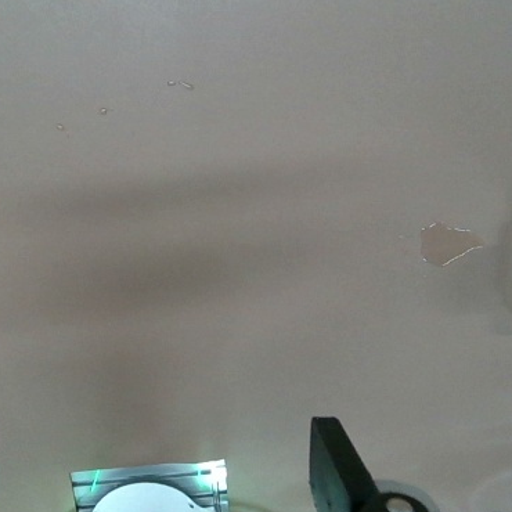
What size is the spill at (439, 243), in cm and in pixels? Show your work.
True size ≈ 5.6 cm
Opposite edges: (421, 253), (468, 230)
Size in the image = √((468 − 421)² + (253 − 230)²) = 52 px
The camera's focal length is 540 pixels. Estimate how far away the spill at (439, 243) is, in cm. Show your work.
Depth = focal length × true size ÷ size in the image = 540 × 5.6 ÷ 52 = 58.2 cm
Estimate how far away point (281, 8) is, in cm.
50.8
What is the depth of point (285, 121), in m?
0.541
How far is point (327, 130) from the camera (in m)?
0.545
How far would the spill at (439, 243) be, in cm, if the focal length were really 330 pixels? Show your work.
Depth = focal length × true size ÷ size in the image = 330 × 5.6 ÷ 52 = 35.5 cm
